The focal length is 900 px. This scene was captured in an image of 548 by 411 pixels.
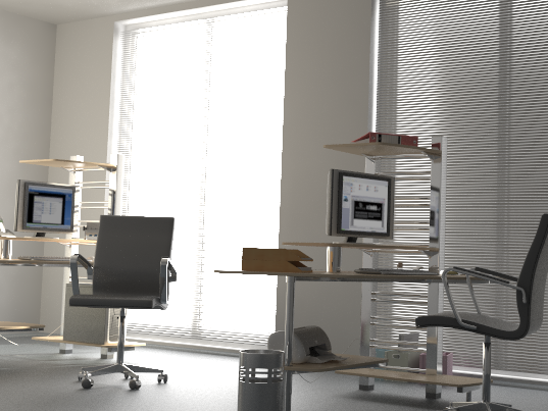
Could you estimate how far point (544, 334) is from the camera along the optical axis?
5.85m

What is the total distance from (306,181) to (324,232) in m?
0.43

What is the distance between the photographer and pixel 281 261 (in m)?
4.48

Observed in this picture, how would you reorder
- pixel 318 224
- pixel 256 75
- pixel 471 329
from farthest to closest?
pixel 256 75
pixel 318 224
pixel 471 329

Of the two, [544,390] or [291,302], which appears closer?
[291,302]

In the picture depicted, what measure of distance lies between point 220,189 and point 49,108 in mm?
2183

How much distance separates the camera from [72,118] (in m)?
8.76

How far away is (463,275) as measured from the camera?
16.5ft

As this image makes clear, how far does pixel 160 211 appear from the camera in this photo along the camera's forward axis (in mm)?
8228

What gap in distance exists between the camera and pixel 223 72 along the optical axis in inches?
310

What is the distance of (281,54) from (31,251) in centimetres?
313

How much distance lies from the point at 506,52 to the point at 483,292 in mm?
1669

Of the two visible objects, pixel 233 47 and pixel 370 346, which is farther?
pixel 233 47

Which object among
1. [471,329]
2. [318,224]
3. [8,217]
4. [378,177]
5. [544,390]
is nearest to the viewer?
[471,329]

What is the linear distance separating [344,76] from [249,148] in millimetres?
1179

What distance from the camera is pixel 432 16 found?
6.53 metres

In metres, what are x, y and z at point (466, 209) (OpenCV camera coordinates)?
(1.35, 0.03, 6.25)

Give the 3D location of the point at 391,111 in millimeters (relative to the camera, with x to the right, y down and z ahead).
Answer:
(874, -700, 6684)

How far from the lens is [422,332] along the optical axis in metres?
6.40

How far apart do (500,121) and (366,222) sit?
1.55m

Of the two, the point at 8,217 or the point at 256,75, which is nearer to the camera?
the point at 256,75

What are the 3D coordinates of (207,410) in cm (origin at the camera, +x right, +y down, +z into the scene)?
(-34, 106, 477)

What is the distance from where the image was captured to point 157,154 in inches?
322
